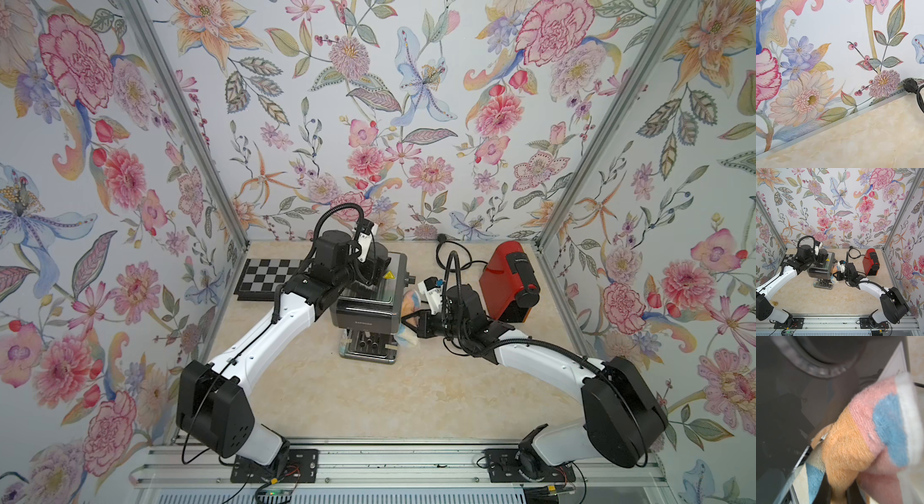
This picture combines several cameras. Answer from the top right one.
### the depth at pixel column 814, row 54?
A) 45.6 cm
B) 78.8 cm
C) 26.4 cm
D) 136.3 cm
A

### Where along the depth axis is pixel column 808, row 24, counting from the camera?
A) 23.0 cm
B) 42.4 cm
B

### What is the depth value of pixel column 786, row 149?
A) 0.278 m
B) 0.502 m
B

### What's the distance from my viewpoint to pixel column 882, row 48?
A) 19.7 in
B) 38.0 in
A

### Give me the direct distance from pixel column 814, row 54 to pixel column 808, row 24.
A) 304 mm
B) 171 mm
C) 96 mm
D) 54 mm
D

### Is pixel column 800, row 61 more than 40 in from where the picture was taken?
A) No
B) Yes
A

